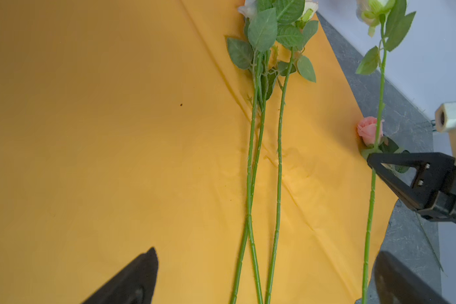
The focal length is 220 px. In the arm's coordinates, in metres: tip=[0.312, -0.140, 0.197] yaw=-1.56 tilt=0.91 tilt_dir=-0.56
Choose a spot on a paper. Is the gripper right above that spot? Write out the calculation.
Paper: pixel (97, 92)
Where the gripper would land: (159, 229)
Offset right in the image ≈ -0.075 m
Offset up in the image ≈ 0.129 m
Image right, in the arm's axes = (cos(yaw), sin(yaw)) = (cos(-1.56), sin(-1.56)) = (0.011, -1.000)
Image up, in the arm's axes = (-sin(yaw), cos(yaw)) = (1.000, 0.011)
Move = offset right × image right + offset up × image up = -0.075 × (0.011, -1.000) + 0.129 × (1.000, 0.011) = (0.128, 0.076) m
New position = tip + move = (0.312, -0.140) + (0.128, 0.076) = (0.440, -0.064) m
Distance to move = √(0.128² + 0.076²) = 0.149 m
Lined up (within 0.02 m)? 0.149 ≥ 0.02, so no
